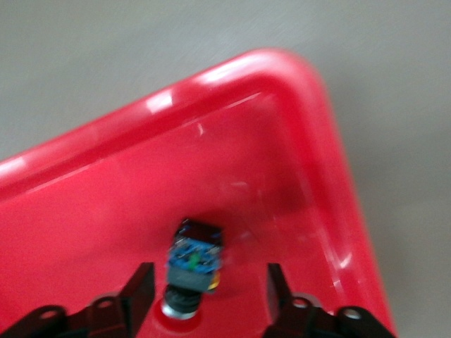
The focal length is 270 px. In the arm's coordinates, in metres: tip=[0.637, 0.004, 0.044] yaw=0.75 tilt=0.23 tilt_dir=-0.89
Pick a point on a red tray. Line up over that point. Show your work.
Red tray: at (234, 148)
Going straight down, the gripper lands at: (212, 255)
Gap right in the image ≈ 0.015 m
Gap up in the image ≈ 0.066 m
Image right, in the arm's axes = (cos(yaw), sin(yaw)) = (cos(0.75), sin(0.75)) = (0.732, 0.682)
Image up, in the arm's axes = (-sin(yaw), cos(yaw)) = (-0.682, 0.732)
Move = gap right * image right + gap up * image up = 0.015 * (0.732, 0.682) + 0.066 * (-0.682, 0.732) = (-0.034, 0.059) m
Target = tip + move = (0.637, 0.004) + (-0.034, 0.059) = (0.603, 0.063) m
Distance to move = sqrt((-0.034)^2 + 0.059^2) = 0.068 m
Lined up before moving (within 0.02 m)? 0.068 >= 0.02, so no
